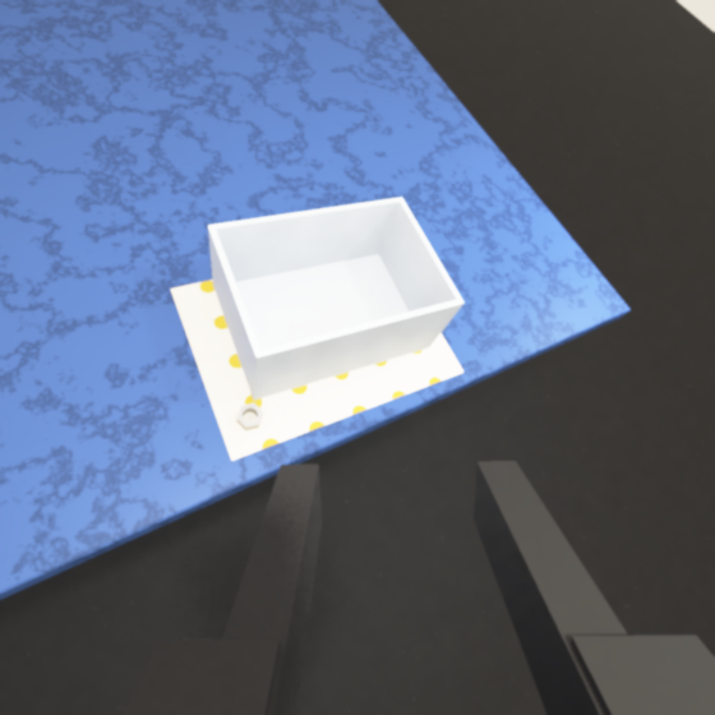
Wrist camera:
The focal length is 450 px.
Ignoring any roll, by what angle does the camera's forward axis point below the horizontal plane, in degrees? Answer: 59
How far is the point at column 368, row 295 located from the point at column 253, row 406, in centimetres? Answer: 22
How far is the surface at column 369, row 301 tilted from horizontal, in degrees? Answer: 0
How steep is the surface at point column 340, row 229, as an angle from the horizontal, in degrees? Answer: 90
